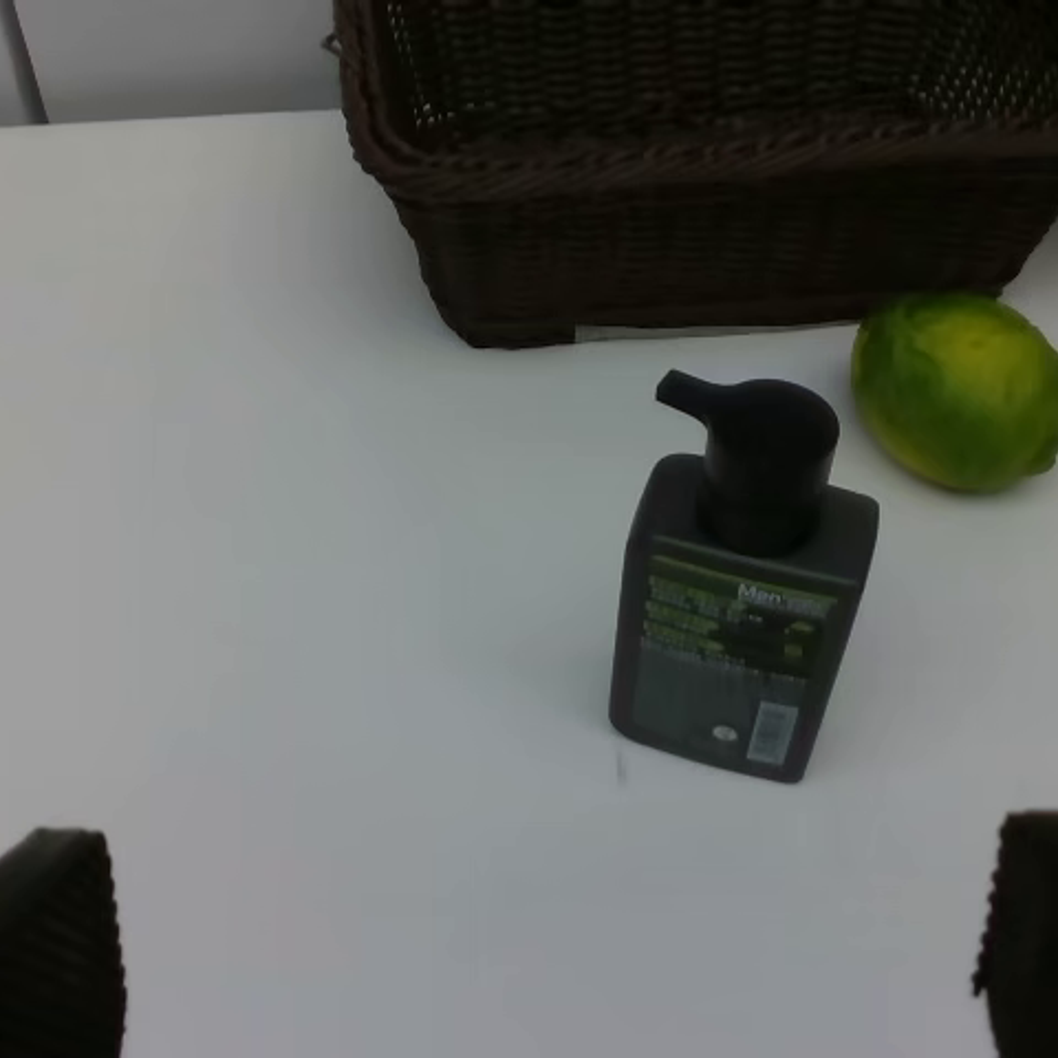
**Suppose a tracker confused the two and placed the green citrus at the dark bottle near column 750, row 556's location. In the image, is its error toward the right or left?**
left

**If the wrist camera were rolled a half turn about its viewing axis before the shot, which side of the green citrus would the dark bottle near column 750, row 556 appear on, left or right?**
right

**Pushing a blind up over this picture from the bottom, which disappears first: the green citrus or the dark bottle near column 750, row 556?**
the dark bottle

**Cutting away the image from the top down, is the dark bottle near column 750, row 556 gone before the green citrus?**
no

